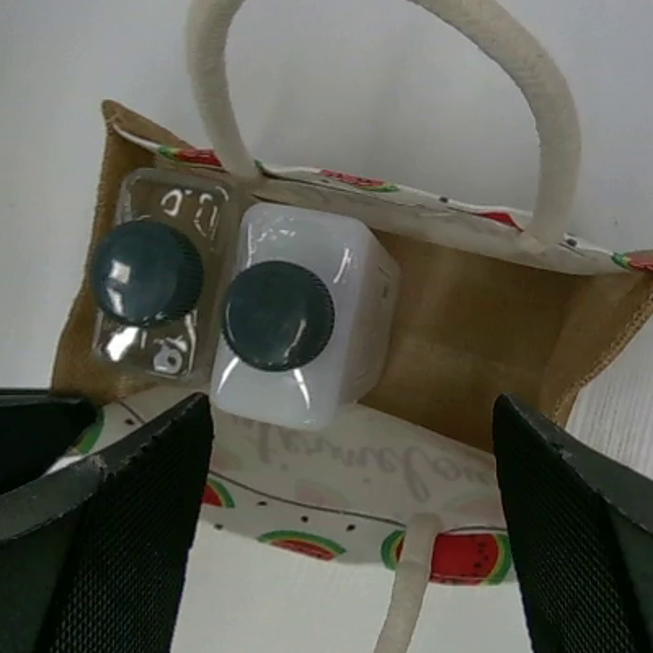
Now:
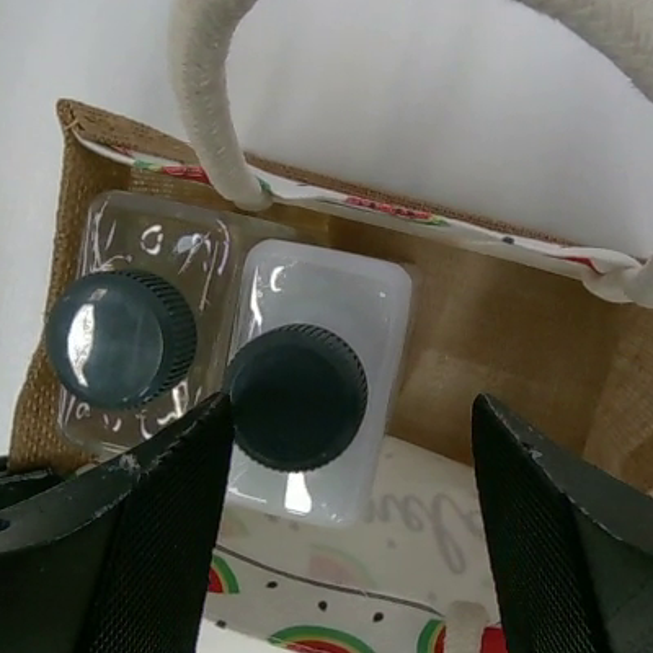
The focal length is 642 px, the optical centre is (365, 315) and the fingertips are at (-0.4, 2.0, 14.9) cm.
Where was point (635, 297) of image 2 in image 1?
[541, 239]
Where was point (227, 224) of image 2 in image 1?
[229, 191]
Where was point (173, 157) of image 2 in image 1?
[189, 146]
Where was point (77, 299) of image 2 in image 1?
[114, 240]
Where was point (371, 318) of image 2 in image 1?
[338, 257]
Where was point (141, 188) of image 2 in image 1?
[163, 166]
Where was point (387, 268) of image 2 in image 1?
[351, 222]
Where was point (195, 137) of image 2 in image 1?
[203, 111]
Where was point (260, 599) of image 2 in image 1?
[252, 512]
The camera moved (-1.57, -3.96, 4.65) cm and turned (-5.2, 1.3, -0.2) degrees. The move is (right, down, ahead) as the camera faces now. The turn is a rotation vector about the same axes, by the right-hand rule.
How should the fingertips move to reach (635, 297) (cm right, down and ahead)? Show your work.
Match in image 1: (541, 239)
Lens distortion: small
Without the rotation = (541, 239) rotated by (5.2, -1.3, 0.2) degrees = (528, 180)
Shift in y = 180 - 297 = -117 px
Pixels from centre = 180 - 315 = -135 px
Depth = (focal length * move down - pixels from centre * move ahead) / shift = (642 * (-3.96) - (-135) * 4.65) / (-117) = (-2542.32 - (-627.75)) / (-117) = -1914.57 / (-117) = 16.4 cm
Right of the camera = (x - centre x) * depth / focal length = (635 - 365) * 16.4 / 642 = 6.9 cm
Down from the camera = (y - centre y) * depth / focal length = (297 - 315) * 16.4 / 642 = -0.5 cm
From the fingertips = (right, down, depth) - fingertips = (6.9, -0.5, 16.4) - (-0.4, 2.0, 14.9) = (7.3, -2.5, 1.5) cm
Between the fingers? no
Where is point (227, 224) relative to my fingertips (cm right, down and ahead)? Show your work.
Match in image 1: (229, 191)
Lens distortion: small
Without the rotation = (229, 191) rotated by (5.2, -1.3, 0.2) degrees = (211, 128)
Shift in y = 128 - 224 = -96 px
Pixels from centre = 128 - 315 = -187 px
Depth = (focal length * move down - pixels from centre * move ahead) / shift = (642 * (-3.96) - (-187) * 4.65) / (-96) = (-2542.32 - (-869.55)) / (-96) = -1672.77 / (-96) = 17.4 cm
Right of the camera = (x - centre x) * depth / focal length = (227 - 365) * 17.4 / 642 = -3.7 cm
Down from the camera = (y - centre y) * depth / focal length = (224 - 315) * 17.4 / 642 = -2.5 cm
From the fingertips = (right, down, depth) - fingertips = (-3.7, -2.5, 17.4) - (-0.4, 2.0, 14.9) = (-3.3, -4.5, 2.5) cm
Between the fingers? no
